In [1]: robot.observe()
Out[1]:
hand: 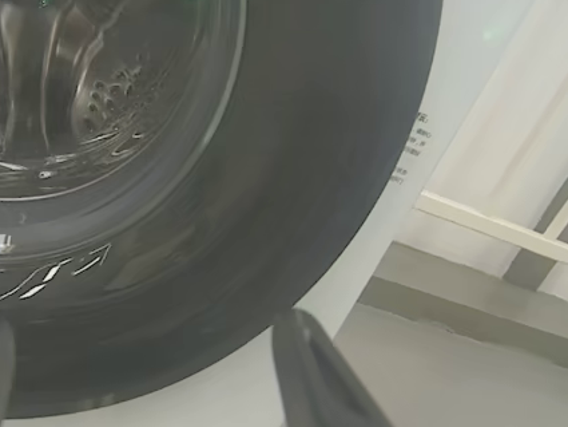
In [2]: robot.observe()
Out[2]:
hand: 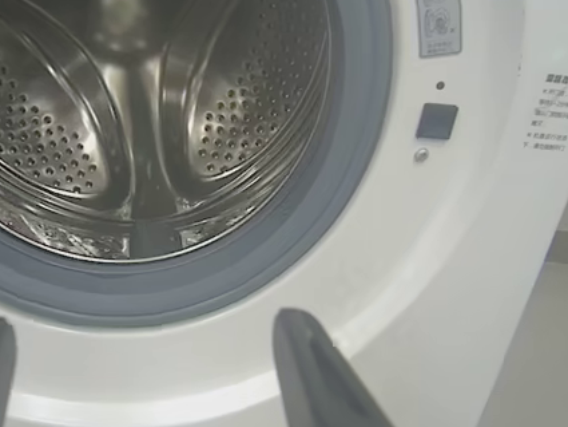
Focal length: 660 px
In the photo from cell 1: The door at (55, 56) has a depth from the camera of 39.9 centimeters.
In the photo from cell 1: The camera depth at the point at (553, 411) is 141.2 centimeters.
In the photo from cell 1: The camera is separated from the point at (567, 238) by 172.4 centimeters.
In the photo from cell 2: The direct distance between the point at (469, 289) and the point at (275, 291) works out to 13.3 centimeters.
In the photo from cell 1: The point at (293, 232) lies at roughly 38.3 centimeters from the camera.
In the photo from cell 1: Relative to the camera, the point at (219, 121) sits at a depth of 38.2 centimeters.
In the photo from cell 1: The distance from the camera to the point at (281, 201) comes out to 38.0 centimeters.
